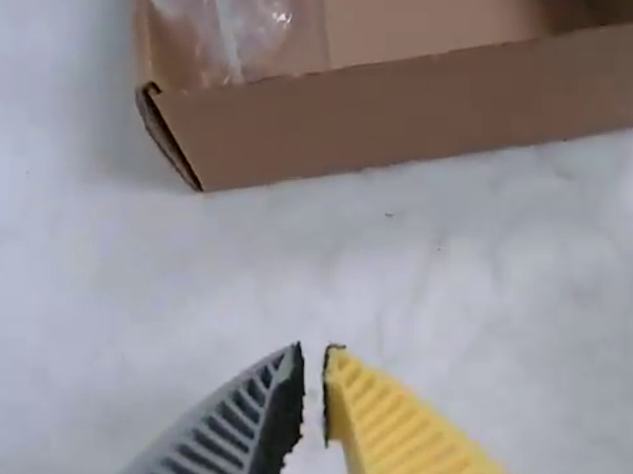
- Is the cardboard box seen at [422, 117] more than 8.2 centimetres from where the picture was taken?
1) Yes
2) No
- 1)
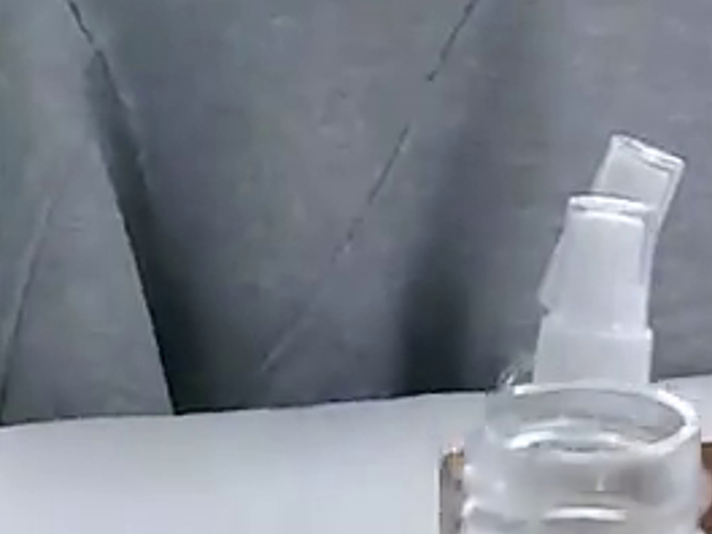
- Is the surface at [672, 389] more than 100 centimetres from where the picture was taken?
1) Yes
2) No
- 2)
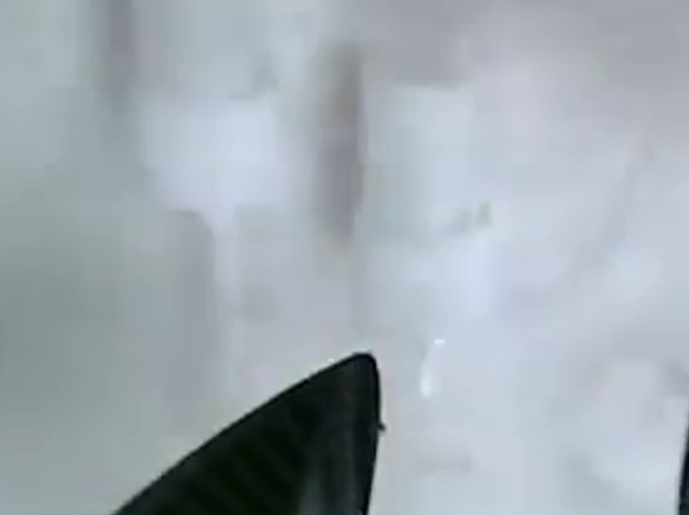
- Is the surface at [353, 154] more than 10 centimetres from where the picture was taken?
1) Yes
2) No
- 1)
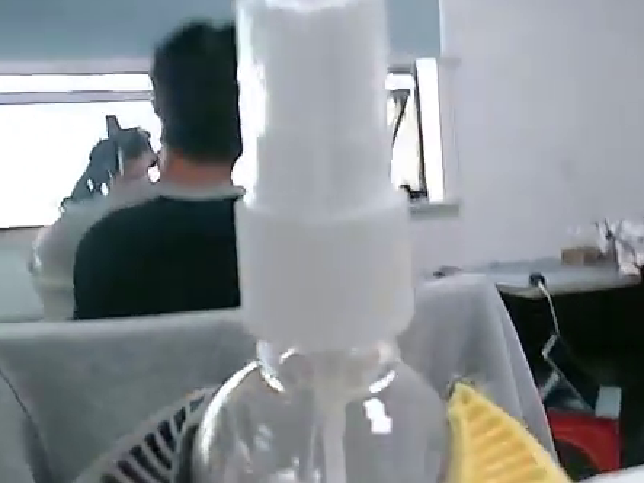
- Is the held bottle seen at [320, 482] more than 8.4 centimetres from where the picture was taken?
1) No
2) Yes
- 2)
